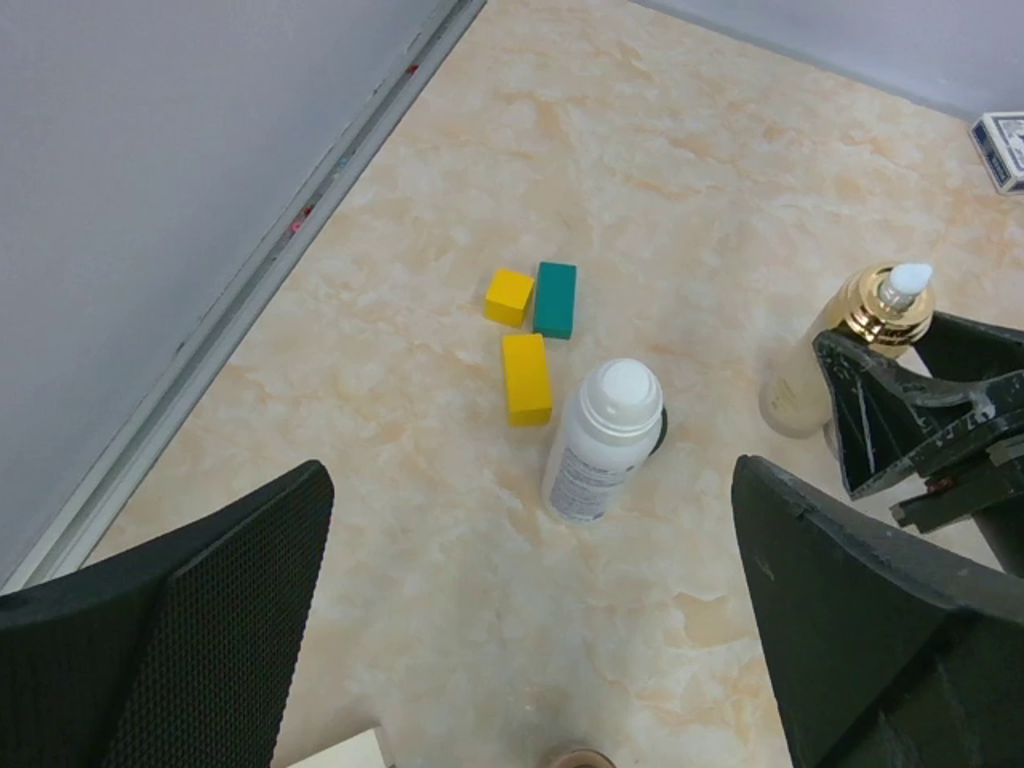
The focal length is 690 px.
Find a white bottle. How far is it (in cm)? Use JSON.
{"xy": [612, 412], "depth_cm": 26.9}
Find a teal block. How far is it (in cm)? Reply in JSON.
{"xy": [556, 295], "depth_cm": 44.8}
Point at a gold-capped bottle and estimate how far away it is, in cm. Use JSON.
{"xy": [880, 308], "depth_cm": 30.7}
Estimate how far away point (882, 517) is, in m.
0.414
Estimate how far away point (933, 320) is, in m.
0.320
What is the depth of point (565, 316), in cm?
44.3
